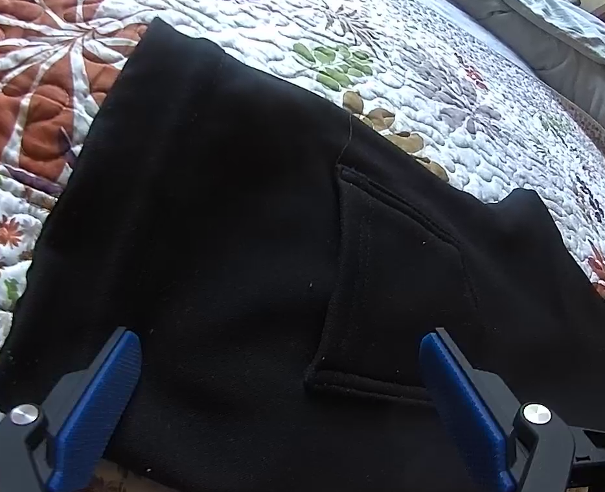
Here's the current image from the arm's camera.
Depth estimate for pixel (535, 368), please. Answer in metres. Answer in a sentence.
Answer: I'd estimate 0.230 meters.
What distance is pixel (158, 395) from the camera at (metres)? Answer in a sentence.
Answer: I'd estimate 0.113 meters.
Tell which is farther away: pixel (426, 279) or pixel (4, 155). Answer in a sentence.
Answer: I'd go with pixel (426, 279).
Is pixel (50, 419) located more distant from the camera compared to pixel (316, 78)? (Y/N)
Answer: N
